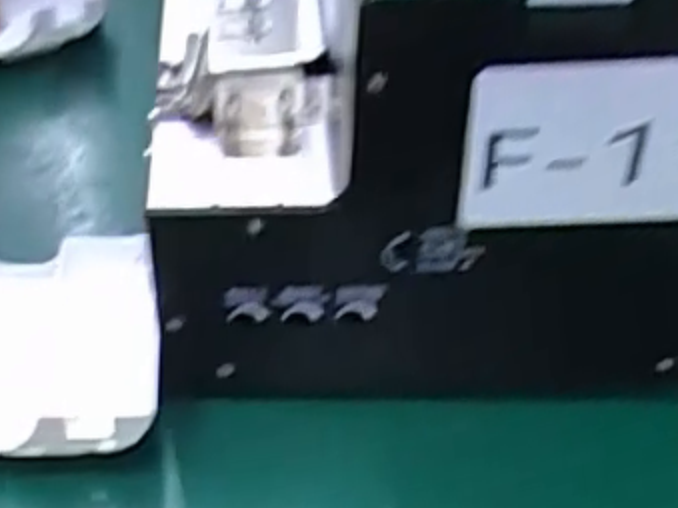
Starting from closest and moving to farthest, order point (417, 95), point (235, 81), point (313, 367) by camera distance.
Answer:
point (417, 95)
point (235, 81)
point (313, 367)

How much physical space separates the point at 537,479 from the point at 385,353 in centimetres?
5.9

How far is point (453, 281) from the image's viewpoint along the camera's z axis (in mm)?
329

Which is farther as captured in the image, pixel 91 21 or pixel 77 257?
pixel 91 21

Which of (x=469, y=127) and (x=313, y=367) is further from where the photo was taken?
(x=313, y=367)

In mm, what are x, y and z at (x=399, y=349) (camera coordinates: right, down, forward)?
(18, 29, 348)

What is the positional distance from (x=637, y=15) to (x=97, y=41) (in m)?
0.284

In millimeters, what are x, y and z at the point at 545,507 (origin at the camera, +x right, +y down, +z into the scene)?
(60, 74, 338)

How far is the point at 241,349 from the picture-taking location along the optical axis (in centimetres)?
34.3

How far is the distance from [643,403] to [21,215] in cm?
23.6

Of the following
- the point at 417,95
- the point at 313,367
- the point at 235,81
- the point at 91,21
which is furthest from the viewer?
the point at 91,21

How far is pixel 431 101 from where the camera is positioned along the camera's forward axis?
0.935 ft

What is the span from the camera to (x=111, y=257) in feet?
1.233

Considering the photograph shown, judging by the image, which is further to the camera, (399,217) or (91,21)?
(91,21)

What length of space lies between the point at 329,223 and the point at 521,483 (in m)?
0.102

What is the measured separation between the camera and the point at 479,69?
0.278 metres

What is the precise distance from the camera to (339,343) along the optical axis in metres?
0.344

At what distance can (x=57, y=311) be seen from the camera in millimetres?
384

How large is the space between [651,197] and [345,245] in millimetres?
82

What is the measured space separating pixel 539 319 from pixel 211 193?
107mm

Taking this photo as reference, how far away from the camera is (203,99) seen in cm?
32.9

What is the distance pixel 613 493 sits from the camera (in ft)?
1.122

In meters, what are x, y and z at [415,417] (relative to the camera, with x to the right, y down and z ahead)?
(0.024, 0.052, 0.360)
